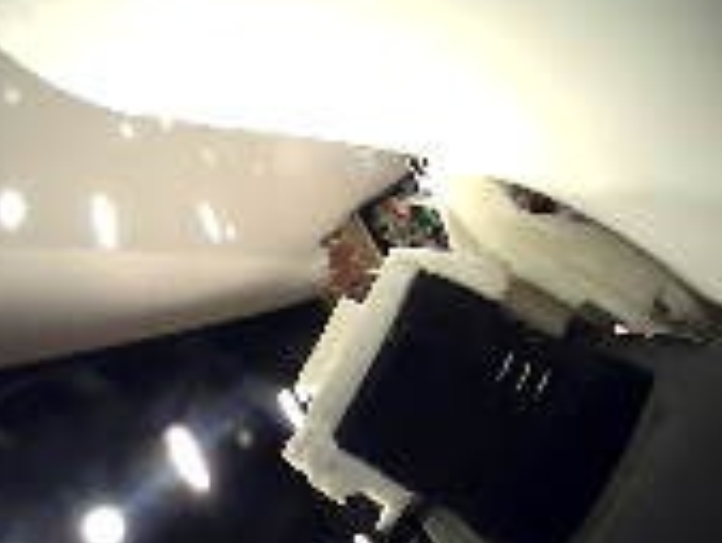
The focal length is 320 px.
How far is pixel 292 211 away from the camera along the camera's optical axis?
1779mm

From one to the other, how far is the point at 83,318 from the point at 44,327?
34.9 cm

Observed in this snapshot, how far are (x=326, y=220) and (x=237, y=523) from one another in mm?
3335

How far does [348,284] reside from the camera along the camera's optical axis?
101.09 inches

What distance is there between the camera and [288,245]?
229.4cm

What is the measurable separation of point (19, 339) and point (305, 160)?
278.8 centimetres

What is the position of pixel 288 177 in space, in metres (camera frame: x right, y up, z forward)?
(-0.330, 0.441, 1.438)

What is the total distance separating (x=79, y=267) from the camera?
5.301ft

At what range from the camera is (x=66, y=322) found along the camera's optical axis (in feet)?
6.526

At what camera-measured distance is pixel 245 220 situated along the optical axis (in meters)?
1.567

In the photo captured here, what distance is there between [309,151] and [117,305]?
2.228m

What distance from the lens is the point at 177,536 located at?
2.199 m

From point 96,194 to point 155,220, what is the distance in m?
0.318

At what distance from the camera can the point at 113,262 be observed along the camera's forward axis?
178.5cm

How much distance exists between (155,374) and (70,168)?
3.261 meters

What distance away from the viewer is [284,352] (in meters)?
4.949

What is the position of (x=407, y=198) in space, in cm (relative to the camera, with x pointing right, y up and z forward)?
(21.1, 31.8, 140.7)

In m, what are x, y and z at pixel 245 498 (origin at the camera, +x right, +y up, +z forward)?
(-1.234, -2.618, 3.048)
